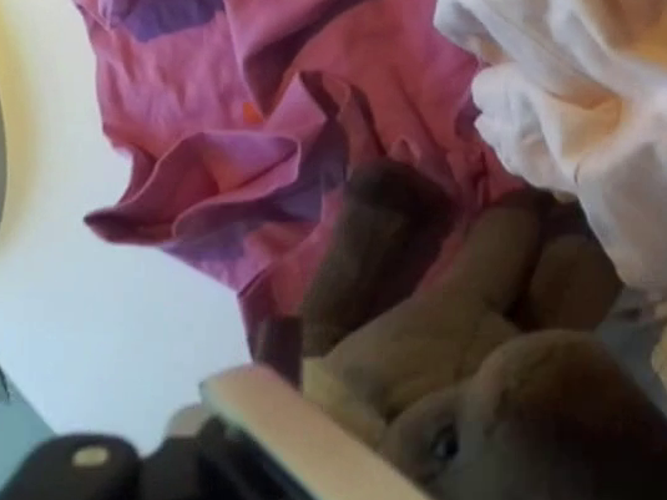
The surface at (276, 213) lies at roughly 0.339 m from the camera.
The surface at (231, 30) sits 0.338 m from the camera.
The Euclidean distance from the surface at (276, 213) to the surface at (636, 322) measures 0.133 m.
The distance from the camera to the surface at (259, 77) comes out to 0.345 m.
